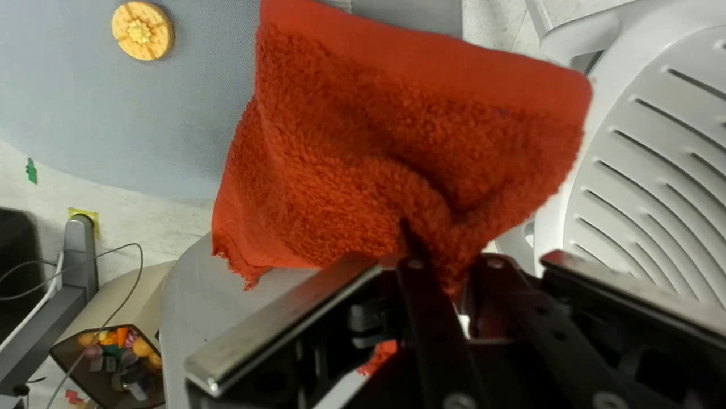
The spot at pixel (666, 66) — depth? 41.4 centimetres
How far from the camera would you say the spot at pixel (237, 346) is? 9.2 centimetres
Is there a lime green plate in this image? No
